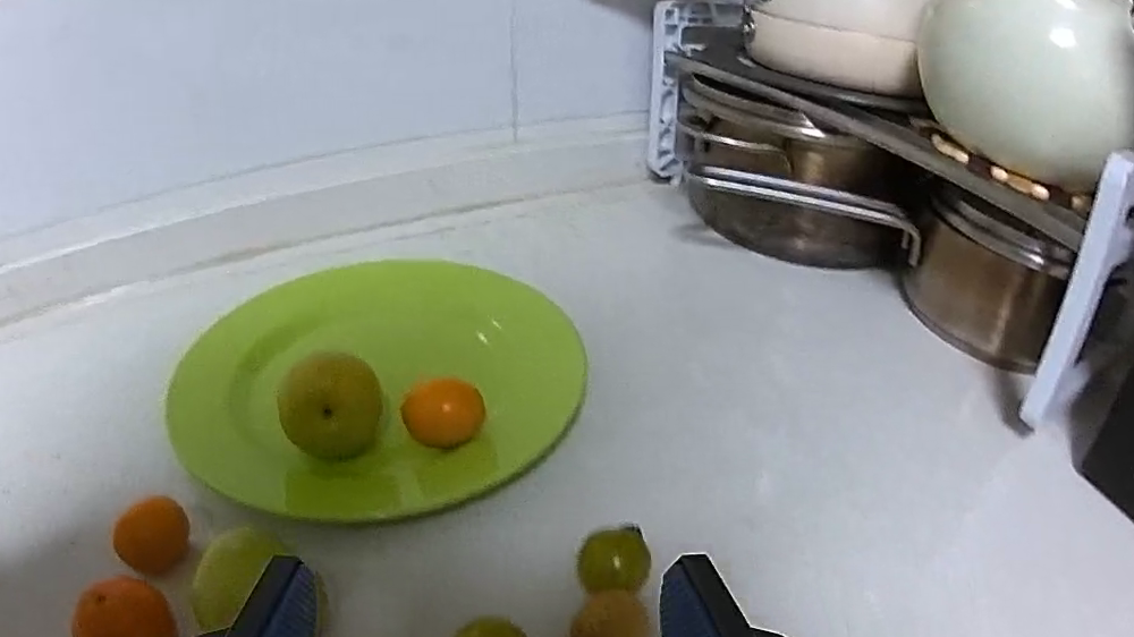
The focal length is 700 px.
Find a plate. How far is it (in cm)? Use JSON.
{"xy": [412, 317], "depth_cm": 42.1}
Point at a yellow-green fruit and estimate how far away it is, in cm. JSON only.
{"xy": [607, 629], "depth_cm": 22.8}
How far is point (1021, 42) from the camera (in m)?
0.25
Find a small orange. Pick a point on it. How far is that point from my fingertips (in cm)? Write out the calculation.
Where the fingertips would meet: at (495, 568), depth ≈ 12.9 cm
Small orange: at (443, 409), depth ≈ 31.3 cm
Forward = object depth − fingertip depth = 31.3 − 12.9 = 18.4 cm
Right of the fingertips ≈ -2.2 cm
Down from the fingertips ≈ -2.2 cm
Distance = √(forward² + right² + down²) = √(18.4² + (-2.2)² + (-2.2)²) = 18.7 cm
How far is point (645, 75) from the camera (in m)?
0.57
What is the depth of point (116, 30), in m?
0.40
